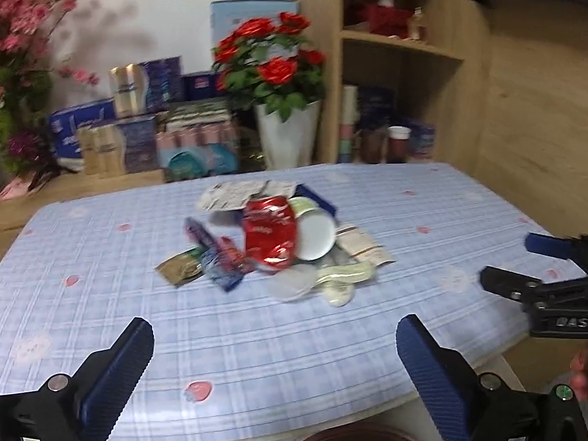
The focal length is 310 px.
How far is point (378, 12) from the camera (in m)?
0.740
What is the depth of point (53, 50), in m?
0.736
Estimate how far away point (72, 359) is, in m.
0.289
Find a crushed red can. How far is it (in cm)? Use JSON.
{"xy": [270, 222], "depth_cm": 40.3}
